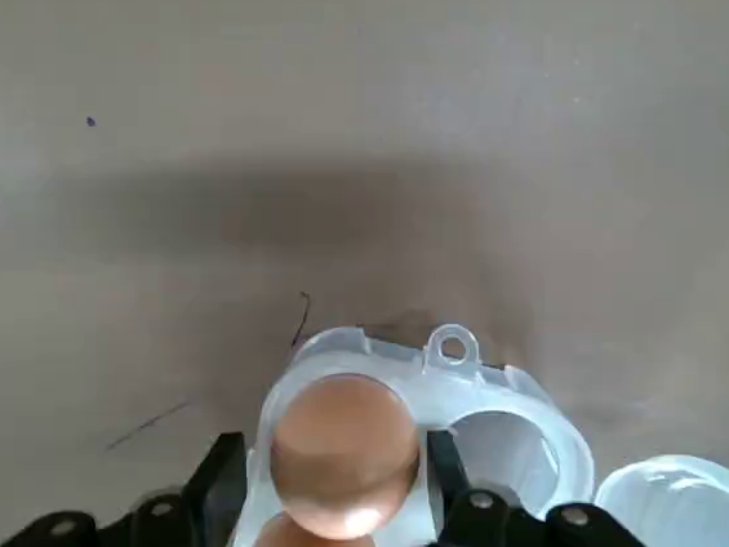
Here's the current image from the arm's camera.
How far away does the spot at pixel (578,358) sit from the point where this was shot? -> roughly 6.8 inches
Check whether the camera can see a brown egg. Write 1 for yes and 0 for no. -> 1
